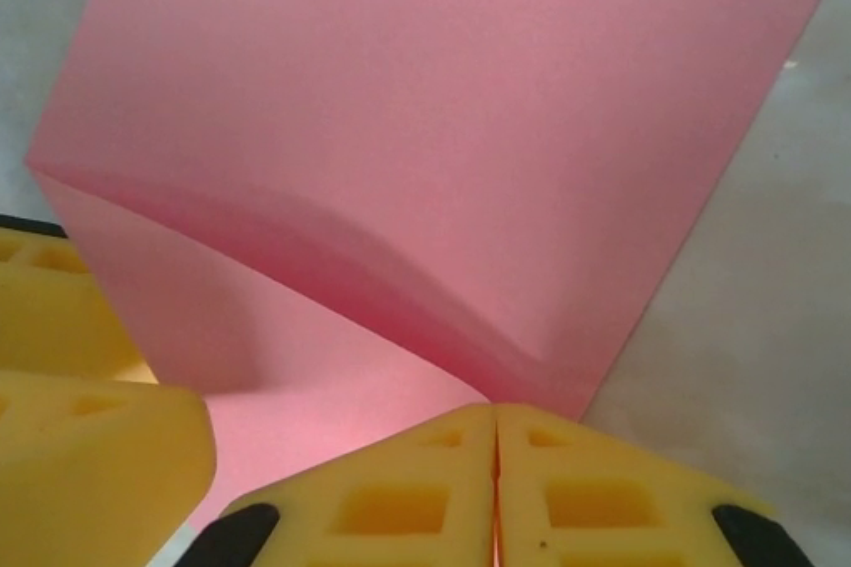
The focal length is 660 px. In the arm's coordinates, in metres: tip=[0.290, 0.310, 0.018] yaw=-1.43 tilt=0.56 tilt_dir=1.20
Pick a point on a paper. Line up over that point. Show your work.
Paper: pixel (419, 39)
Spot straight below the gripper: (523, 410)
Error right in the image: about -0.015 m
Error up in the image: about 0.056 m
Image right, in the arm's axes = (cos(yaw), sin(yaw)) = (cos(-1.43), sin(-1.43)) = (0.140, -0.990)
Image up, in the arm's axes = (-sin(yaw), cos(yaw)) = (0.990, 0.140)
Move = error right * image right + error up * image up = -0.015 * (0.140, -0.990) + 0.056 * (0.990, 0.140) = (0.053, 0.023) m
Target = tip + move = (0.290, 0.310) + (0.053, 0.023) = (0.343, 0.333) m
Distance to move = sqrt(0.053^2 + 0.023^2) = 0.058 m
Already lined up (within 0.02 m)? 0.058 >= 0.02, so no
